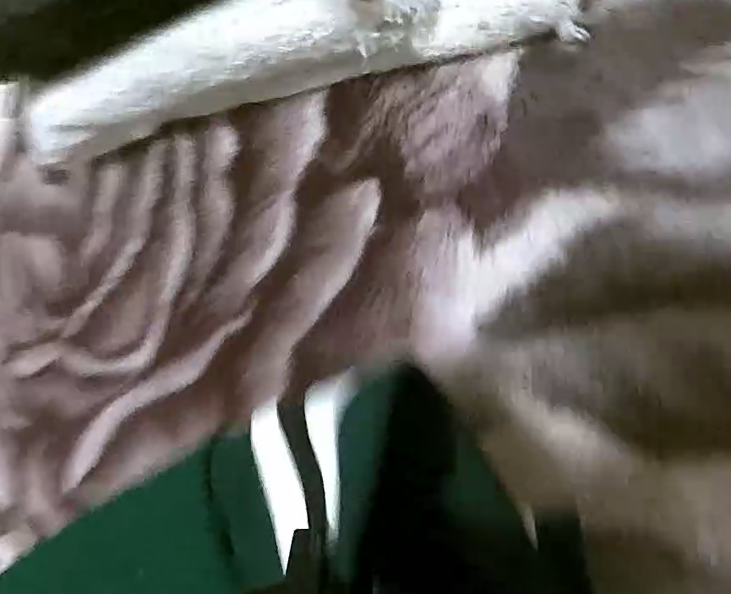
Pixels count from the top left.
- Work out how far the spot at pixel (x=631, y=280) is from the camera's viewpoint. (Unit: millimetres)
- Maybe 112 millimetres.
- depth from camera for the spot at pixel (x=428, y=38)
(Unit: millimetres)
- The camera is 147 millimetres from the spot at pixel (x=428, y=38).
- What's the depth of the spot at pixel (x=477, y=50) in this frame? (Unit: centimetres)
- About 14 centimetres from the camera.
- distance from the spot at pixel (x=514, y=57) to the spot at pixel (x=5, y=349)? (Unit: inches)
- Looks like 16 inches.
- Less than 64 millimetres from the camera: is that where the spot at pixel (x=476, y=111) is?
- No
